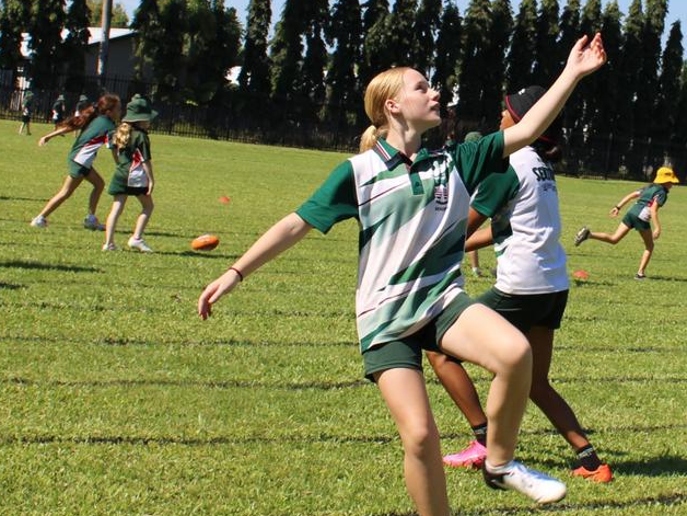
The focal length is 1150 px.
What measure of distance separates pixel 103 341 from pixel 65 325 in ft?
1.81

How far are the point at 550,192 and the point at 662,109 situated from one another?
60.5 metres

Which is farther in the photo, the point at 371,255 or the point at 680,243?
the point at 680,243

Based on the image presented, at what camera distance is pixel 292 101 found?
2141 inches

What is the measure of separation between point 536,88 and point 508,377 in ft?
7.03

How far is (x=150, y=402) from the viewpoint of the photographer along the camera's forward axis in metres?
6.70

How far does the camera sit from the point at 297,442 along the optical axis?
6136 millimetres

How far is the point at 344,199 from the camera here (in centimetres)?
438

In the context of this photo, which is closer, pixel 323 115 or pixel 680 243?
pixel 680 243

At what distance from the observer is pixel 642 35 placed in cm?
6177

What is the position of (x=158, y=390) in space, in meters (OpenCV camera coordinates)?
(-1.10, 0.79, 7.01)

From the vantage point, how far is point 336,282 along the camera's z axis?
1223cm

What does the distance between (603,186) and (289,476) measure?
42947mm

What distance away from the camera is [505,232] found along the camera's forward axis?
5.93m

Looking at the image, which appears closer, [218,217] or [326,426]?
[326,426]

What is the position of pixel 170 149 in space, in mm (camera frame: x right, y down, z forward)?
(-5506, -3458, 37070)

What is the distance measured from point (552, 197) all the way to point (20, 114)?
1770 inches

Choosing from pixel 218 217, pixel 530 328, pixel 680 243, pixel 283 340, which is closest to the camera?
pixel 530 328

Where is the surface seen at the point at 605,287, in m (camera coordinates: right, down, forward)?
(3.19, 0.36, 13.86)

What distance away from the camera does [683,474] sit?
19.7 feet

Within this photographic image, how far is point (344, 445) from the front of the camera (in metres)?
6.14

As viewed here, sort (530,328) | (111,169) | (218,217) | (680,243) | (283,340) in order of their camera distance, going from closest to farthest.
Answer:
(530,328) < (283,340) < (218,217) < (680,243) < (111,169)

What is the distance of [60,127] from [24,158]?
41.4 feet
